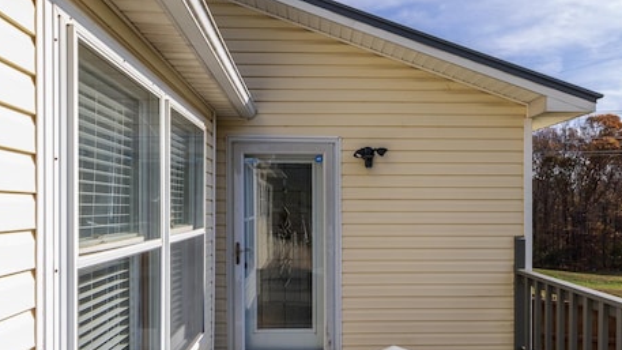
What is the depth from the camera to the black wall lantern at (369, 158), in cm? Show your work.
Edge pixels: (365, 167), (385, 147)
Real size parallel to the image plane ≈ 26.2 cm
Apparent size = √((385 - 365)² + (167 - 147)²) = 28 px
Focal length ≈ 440 px
Distance from the camera = focal length × real size / apparent size = 440 × 26.2 / 28 = 411.7 cm
